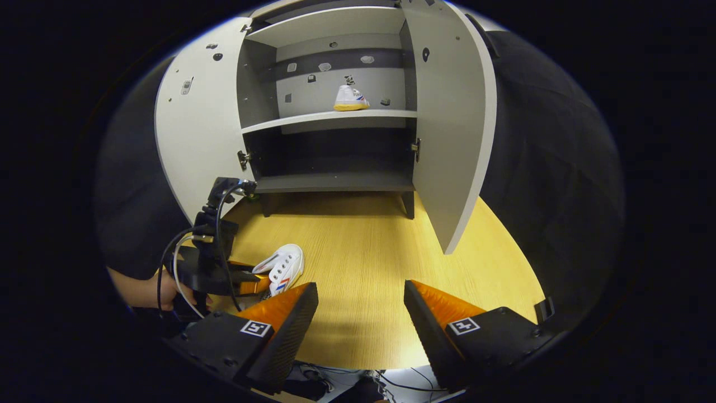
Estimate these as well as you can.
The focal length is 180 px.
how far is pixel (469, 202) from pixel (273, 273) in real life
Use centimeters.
It's about 32.9 cm.
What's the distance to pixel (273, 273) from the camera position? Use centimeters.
Its depth is about 27.0 cm.
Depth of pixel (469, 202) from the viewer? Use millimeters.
It's 184 mm away.
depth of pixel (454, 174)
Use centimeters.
Estimated at 21.2 cm.
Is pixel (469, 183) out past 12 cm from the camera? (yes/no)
Yes.
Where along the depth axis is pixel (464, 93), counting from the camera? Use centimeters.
About 13.9 cm.
